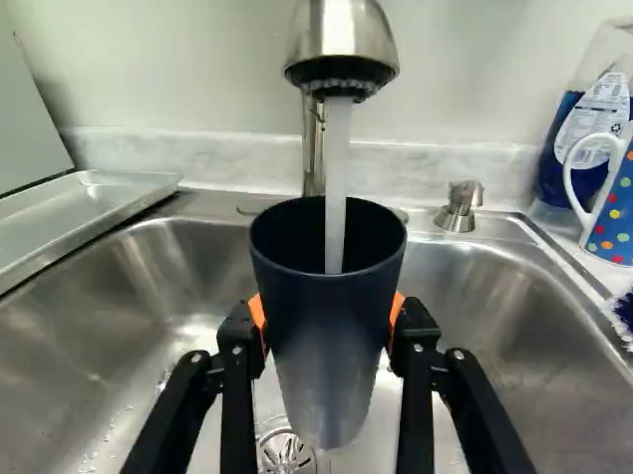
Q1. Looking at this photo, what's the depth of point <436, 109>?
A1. Roughly 36.0 centimetres

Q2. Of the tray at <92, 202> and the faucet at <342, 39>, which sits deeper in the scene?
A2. The tray

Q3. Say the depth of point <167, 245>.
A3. Roughly 36.6 centimetres

